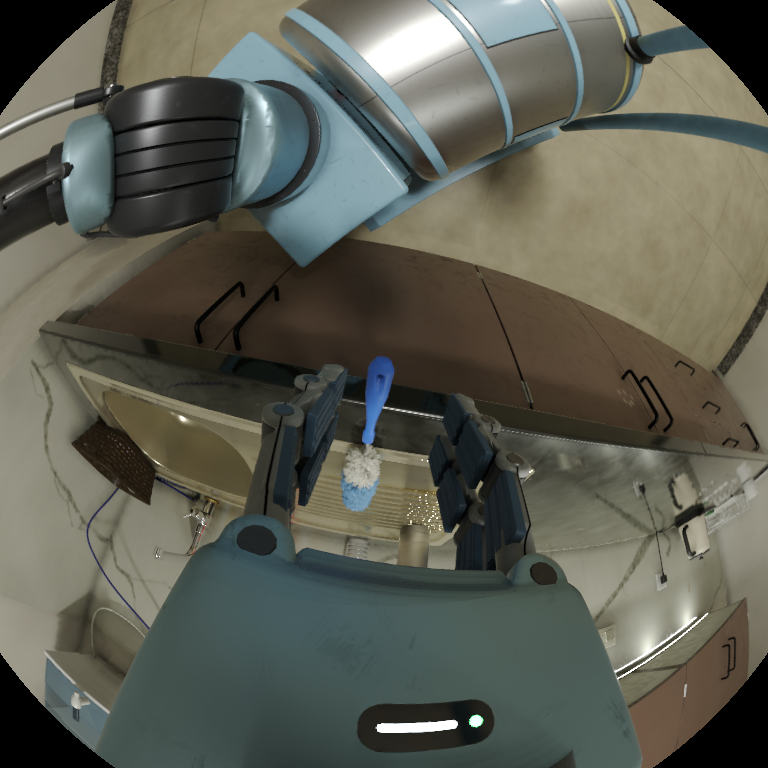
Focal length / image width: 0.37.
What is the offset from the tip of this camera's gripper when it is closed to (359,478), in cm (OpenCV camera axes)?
(-3.3, 8.7, 17.8)

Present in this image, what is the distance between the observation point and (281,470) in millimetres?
66

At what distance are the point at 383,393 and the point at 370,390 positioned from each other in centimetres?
1.1

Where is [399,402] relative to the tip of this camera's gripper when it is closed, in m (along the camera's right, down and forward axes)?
(0.013, -0.006, 0.155)

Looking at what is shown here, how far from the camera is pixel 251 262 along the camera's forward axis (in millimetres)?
643

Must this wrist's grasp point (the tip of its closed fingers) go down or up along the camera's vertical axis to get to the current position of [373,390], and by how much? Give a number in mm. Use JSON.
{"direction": "up", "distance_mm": 20}

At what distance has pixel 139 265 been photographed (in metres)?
0.585

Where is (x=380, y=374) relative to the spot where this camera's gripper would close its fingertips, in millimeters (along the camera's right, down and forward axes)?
(-6, -33, 72)

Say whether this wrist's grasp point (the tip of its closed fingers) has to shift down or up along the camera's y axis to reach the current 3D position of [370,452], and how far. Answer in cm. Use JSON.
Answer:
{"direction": "down", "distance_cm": 5.7}

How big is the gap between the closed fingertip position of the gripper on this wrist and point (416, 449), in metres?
0.208

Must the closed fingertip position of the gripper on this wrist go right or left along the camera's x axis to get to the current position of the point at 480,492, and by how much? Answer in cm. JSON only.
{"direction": "right", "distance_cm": 3.5}

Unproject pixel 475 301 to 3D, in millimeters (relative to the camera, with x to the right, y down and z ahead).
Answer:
(224, -202, 649)

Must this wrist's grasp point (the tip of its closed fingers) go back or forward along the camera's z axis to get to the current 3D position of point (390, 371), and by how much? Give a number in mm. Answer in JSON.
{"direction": "forward", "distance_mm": 72}

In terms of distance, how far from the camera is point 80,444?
407 mm

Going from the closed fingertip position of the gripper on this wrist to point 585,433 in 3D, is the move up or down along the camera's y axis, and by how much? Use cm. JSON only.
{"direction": "down", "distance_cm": 4.1}

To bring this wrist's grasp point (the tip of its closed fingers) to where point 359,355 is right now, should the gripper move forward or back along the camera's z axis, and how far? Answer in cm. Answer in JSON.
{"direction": "forward", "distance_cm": 28.9}

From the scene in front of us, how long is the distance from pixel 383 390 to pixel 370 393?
1.2cm

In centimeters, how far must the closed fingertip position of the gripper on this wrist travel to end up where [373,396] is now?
9.4

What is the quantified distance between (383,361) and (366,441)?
0.112 meters

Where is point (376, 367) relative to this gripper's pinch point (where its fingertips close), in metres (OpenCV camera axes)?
(-0.009, -0.038, 0.070)
